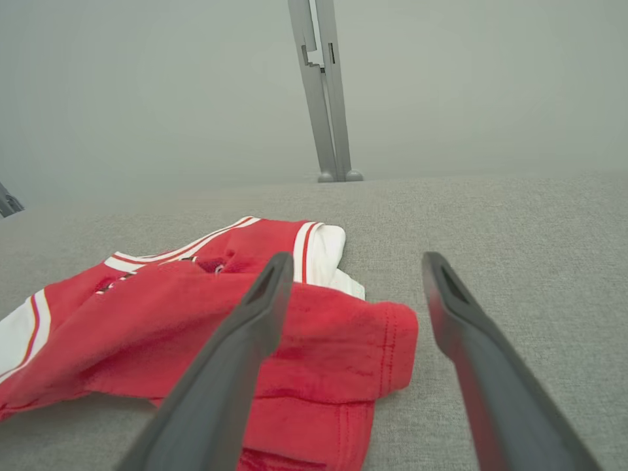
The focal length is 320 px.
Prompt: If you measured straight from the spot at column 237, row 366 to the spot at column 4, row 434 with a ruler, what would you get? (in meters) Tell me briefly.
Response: roughly 0.295 m

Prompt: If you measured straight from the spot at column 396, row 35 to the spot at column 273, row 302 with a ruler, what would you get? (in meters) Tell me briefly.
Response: roughly 0.621 m

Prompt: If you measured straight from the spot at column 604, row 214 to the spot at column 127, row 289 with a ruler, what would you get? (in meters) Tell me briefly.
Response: roughly 0.431 m

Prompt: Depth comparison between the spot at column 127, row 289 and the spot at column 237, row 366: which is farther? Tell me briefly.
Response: The spot at column 127, row 289.

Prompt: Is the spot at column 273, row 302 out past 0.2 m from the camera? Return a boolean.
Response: False

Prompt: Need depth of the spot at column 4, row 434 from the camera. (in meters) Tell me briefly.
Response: 0.243 m from the camera.

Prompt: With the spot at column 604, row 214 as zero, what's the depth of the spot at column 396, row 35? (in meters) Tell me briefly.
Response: Roughly 0.250 m farther from the camera.

